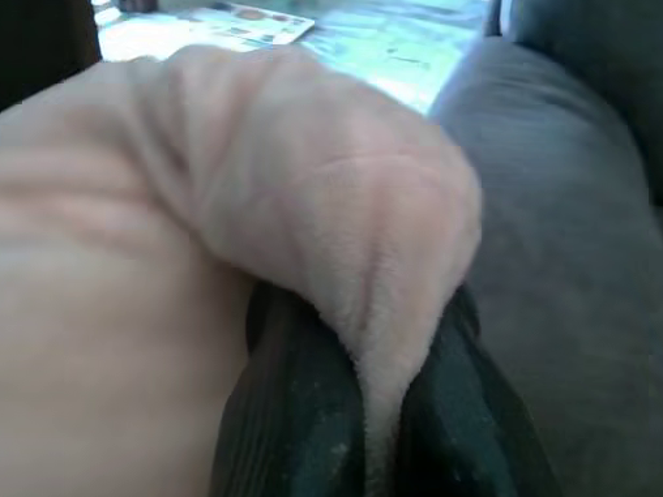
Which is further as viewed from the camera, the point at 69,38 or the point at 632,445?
the point at 69,38

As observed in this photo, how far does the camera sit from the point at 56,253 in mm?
104

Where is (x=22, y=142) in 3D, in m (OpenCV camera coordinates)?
(-0.074, -0.025, 0.124)

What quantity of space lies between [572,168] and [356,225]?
443mm

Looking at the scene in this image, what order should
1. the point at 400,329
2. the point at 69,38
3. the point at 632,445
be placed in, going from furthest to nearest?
the point at 69,38
the point at 632,445
the point at 400,329

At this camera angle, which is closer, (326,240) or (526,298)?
(326,240)

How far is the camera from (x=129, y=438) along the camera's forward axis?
3.35 inches

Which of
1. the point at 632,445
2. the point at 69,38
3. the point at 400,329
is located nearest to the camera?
the point at 400,329

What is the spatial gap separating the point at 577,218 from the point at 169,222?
35.8 centimetres

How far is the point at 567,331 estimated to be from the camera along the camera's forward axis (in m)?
0.305

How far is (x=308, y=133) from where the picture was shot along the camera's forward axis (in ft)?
0.229

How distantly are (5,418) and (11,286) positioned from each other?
0.026 metres

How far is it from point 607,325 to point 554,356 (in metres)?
0.052

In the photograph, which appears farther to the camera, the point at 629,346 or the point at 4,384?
the point at 629,346

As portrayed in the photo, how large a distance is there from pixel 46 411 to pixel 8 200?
0.168ft

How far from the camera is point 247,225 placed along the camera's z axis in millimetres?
73

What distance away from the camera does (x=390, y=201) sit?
0.063 metres

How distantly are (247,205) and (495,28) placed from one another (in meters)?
0.806

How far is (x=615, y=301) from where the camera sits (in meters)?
0.336

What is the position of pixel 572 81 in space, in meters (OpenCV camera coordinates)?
(0.290, -0.202, 0.638)

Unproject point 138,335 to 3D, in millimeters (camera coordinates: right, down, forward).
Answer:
(-35, 16, 96)

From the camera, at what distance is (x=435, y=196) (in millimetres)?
66

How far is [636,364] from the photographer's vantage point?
12.08 inches
